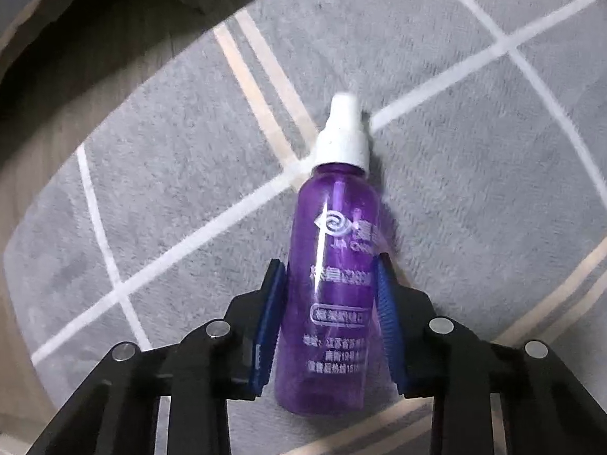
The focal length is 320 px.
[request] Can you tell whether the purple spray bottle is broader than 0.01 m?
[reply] yes
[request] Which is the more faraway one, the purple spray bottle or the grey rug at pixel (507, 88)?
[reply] grey rug
